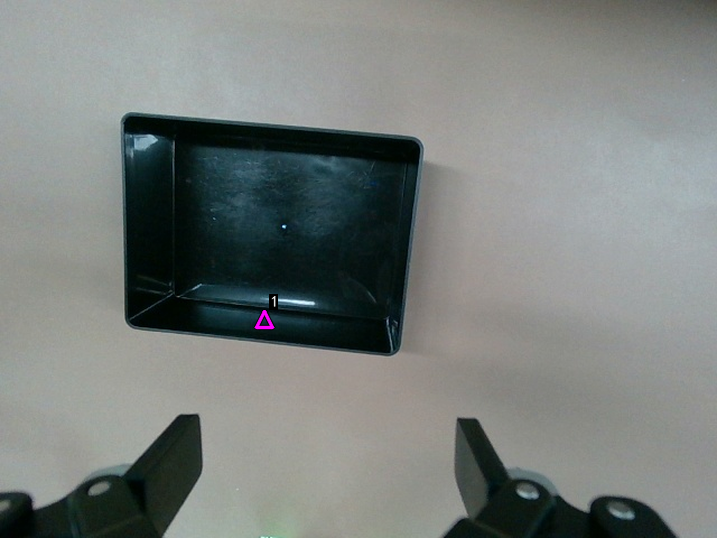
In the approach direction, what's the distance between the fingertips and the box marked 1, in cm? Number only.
39.9
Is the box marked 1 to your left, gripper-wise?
yes
